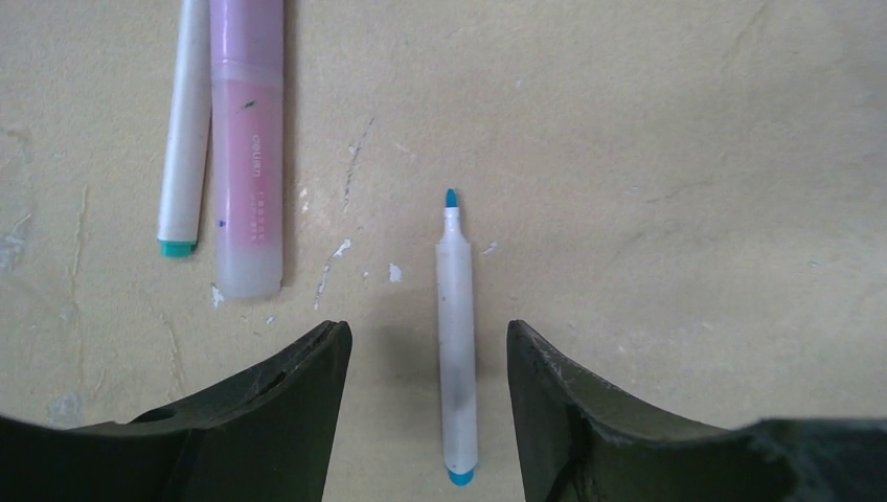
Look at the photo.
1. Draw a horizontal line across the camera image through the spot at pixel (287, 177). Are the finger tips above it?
no
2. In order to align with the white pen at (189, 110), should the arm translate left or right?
left
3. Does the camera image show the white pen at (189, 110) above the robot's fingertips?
yes
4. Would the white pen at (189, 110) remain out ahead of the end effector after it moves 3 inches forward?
no
